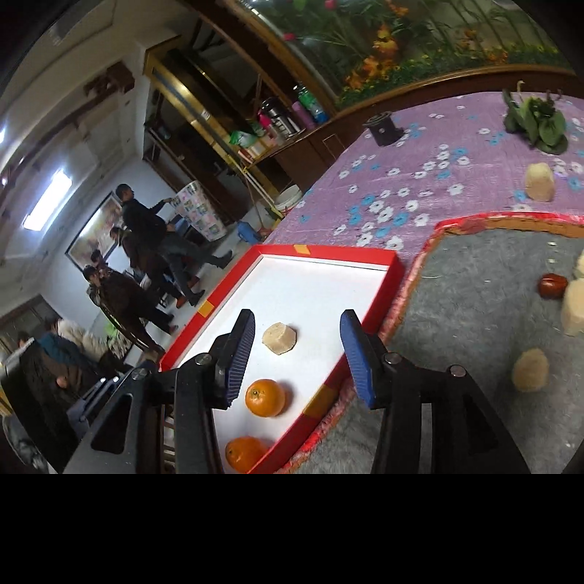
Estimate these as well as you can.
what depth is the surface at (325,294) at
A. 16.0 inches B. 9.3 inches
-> B
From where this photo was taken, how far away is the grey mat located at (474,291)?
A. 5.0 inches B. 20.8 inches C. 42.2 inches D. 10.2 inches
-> A
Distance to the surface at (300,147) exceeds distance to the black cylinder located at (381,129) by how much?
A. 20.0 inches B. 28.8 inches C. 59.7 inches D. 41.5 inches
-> D
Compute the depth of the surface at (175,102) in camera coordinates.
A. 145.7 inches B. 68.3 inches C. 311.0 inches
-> B
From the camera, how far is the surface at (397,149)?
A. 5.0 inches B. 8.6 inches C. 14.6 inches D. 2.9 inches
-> C
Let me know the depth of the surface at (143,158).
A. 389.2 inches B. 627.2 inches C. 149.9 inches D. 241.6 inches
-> C
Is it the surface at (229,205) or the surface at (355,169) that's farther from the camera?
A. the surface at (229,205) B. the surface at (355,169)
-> A
